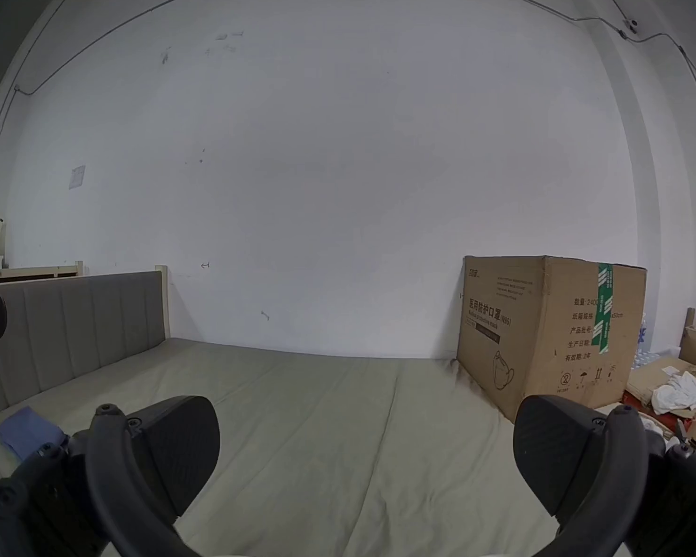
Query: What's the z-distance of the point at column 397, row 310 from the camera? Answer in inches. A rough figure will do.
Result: Roughly 47 inches.
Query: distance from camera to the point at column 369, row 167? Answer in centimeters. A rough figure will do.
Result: Roughly 116 centimeters.
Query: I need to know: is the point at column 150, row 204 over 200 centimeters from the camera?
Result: No.
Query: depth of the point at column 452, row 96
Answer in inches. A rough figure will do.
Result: Roughly 43 inches.
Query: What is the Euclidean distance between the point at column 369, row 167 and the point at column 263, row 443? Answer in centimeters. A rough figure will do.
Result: Roughly 113 centimeters.
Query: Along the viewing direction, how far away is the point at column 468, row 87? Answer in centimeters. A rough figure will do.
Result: Roughly 108 centimeters.
